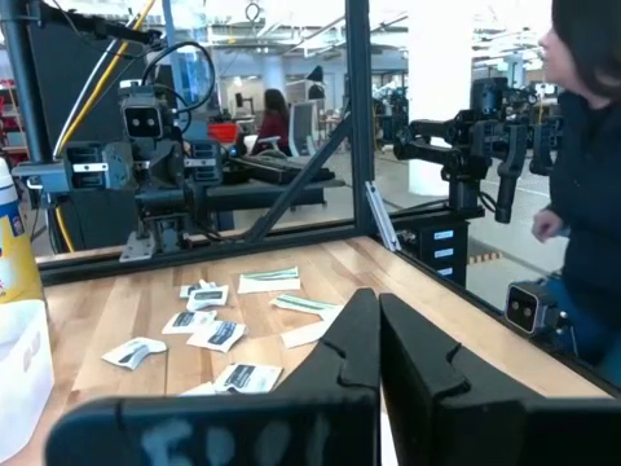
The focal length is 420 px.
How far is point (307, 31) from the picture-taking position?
13.468 ft

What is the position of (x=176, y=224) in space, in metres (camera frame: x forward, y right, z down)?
(0.742, -0.229, -0.014)

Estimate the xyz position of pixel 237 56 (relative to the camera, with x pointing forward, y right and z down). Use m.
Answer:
(4.176, -0.707, -1.727)

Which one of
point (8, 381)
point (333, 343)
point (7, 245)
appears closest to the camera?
point (333, 343)

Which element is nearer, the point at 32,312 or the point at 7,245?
the point at 32,312

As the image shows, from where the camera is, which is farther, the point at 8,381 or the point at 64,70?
the point at 64,70

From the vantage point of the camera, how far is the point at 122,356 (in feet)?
1.529

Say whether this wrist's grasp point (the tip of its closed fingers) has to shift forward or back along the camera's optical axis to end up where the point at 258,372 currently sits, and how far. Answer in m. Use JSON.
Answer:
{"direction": "forward", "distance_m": 0.307}

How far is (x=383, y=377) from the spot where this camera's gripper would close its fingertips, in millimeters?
23

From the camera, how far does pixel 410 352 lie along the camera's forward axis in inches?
2.86

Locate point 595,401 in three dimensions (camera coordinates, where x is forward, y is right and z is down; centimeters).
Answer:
(3.5, 2.5, 1.5)

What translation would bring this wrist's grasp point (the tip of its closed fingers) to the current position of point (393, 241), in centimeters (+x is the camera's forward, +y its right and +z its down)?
(59.1, 12.2, -0.6)

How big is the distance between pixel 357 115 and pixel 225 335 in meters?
0.466

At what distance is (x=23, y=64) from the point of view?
1092 mm

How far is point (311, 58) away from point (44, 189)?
3.579 metres

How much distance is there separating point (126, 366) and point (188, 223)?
36.4cm

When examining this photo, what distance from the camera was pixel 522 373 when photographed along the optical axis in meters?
0.364

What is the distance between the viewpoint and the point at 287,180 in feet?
3.525

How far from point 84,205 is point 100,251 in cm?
50.8

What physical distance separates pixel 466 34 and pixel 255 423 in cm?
410.5

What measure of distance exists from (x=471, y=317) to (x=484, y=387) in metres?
0.438

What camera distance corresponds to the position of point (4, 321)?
0.432m

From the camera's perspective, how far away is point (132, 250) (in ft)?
2.415

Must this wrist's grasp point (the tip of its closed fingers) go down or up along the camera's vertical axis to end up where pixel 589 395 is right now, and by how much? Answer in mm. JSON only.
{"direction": "down", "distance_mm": 115}

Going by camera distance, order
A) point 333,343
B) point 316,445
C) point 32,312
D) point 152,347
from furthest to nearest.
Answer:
point 152,347 > point 32,312 > point 333,343 > point 316,445

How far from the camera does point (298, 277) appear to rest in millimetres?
614

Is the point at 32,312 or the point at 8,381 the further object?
the point at 32,312
